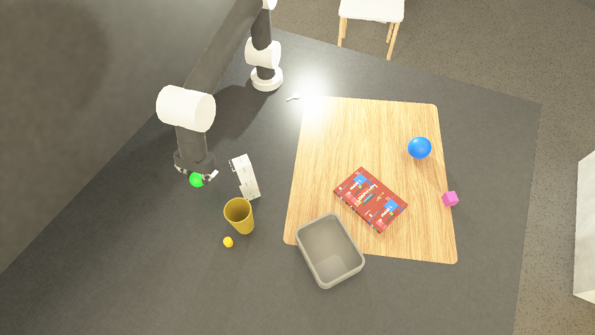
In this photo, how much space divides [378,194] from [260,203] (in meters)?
0.34

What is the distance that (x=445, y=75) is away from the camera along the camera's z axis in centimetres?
239.4

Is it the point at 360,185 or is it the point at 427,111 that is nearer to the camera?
the point at 360,185

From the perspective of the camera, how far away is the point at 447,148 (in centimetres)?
95.0

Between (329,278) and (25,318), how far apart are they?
29.16 inches

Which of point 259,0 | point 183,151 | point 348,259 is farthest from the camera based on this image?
point 259,0

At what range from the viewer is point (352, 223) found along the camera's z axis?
83.2 cm

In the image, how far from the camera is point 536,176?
190.6 centimetres

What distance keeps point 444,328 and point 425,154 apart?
0.45 metres

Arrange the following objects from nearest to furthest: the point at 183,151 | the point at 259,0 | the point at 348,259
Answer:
1. the point at 183,151
2. the point at 348,259
3. the point at 259,0

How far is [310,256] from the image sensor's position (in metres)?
0.79

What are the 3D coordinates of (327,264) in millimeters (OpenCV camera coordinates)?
(77, 245, 775)

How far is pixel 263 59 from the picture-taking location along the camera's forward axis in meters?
0.99

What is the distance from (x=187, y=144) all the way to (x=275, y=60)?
47.4 cm

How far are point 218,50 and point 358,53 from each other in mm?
655

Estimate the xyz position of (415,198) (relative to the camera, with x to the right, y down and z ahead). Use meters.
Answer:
(0.334, 0.088, 0.865)

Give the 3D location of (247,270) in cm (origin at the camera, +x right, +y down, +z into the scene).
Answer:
(-12.8, 26.3, 77.7)

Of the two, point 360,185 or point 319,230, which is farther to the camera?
point 360,185

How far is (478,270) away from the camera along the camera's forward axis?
0.76 meters

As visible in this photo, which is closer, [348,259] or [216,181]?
[348,259]

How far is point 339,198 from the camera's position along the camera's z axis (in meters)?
0.87

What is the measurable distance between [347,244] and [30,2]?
0.90 m

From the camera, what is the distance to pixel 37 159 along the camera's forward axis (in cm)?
77.0
